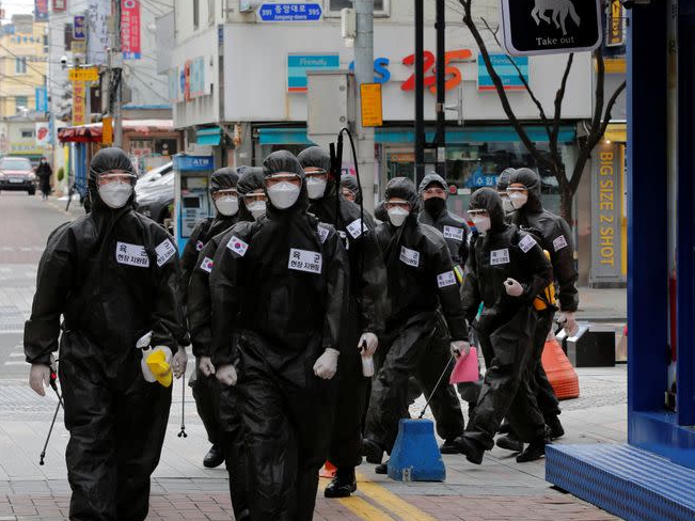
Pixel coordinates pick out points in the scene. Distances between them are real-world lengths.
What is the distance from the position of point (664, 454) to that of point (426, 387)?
2742mm

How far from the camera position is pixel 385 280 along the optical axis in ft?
28.6

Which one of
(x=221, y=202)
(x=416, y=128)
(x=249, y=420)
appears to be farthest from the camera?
(x=416, y=128)

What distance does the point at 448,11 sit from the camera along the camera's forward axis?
31300mm

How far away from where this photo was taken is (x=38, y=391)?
7769 millimetres

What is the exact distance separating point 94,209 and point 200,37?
26.8 metres

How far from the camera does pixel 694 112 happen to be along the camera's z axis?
8669 mm

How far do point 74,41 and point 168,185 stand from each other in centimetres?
2789

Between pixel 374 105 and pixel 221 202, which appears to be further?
pixel 374 105

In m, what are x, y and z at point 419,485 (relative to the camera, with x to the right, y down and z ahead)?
(0.46, 1.44, 10.16)

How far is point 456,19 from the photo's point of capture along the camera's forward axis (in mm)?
31173

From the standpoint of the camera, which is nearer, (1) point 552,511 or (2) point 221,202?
(1) point 552,511

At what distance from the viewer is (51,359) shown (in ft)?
26.1

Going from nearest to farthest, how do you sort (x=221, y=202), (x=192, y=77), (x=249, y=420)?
(x=249, y=420)
(x=221, y=202)
(x=192, y=77)

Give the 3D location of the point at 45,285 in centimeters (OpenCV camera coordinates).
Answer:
(-146, 12, 772)

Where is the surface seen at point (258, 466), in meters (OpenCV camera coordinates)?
(-0.42, 0.97, 7.53)

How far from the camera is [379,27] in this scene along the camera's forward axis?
30.2 metres

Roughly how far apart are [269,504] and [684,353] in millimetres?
2553

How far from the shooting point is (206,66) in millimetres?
32867

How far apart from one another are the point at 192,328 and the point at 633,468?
2.59 metres

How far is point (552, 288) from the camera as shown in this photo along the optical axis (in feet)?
37.7

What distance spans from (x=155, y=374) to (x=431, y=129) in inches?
895

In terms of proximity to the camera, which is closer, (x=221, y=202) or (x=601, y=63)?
(x=221, y=202)
